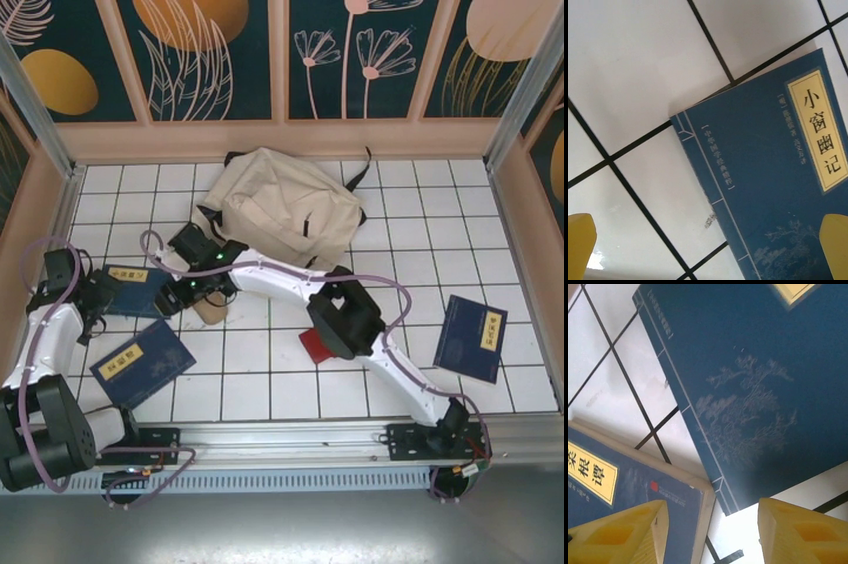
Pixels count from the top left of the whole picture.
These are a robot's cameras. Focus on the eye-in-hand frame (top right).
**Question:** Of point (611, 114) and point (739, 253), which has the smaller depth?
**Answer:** point (611, 114)

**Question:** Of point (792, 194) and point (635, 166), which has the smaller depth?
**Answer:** point (635, 166)

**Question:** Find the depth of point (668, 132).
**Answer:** 15.6 cm

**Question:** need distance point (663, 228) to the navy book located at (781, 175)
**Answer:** 9.3 cm

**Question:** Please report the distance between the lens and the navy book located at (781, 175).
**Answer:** 17.3 cm

